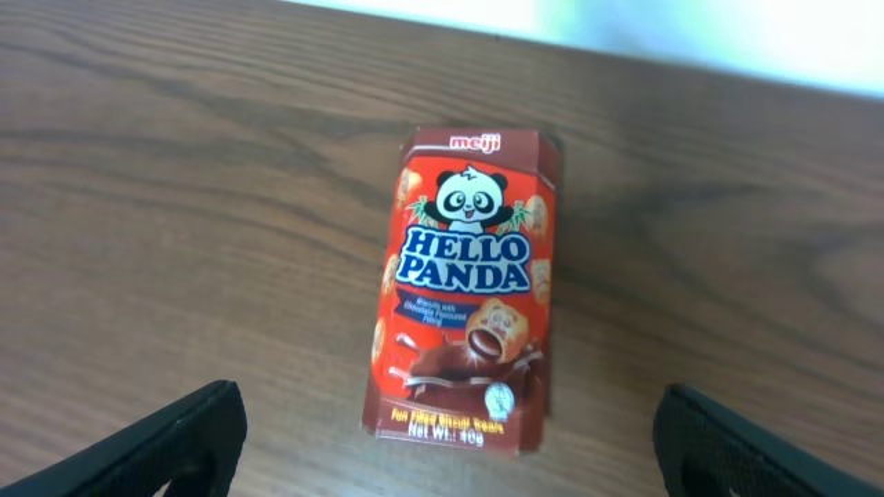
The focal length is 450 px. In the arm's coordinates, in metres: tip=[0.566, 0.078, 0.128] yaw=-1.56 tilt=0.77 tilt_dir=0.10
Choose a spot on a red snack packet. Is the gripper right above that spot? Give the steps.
Red snack packet: pixel (459, 378)
Spot straight below the gripper: (461, 400)
Error right in the picture ≈ -0.001 m
Error up in the picture ≈ 0.009 m
Picture right, in the arm's axes = (cos(yaw), sin(yaw)) = (cos(-1.56), sin(-1.56)) = (0.011, -1.000)
Picture up, in the arm's axes = (-sin(yaw), cos(yaw)) = (1.000, 0.011)
Move = error right · picture right + error up · picture up = -0.001 · (0.011, -1.000) + 0.009 · (1.000, 0.011) = (0.009, 0.001) m
Goal = tip + move = (0.566, 0.078) + (0.009, 0.001) = (0.575, 0.079) m
Length of the move = √(0.009² + 0.001²) = 0.009 m
Lined up (within 0.02 m)? 0.009 < 0.02, so yes
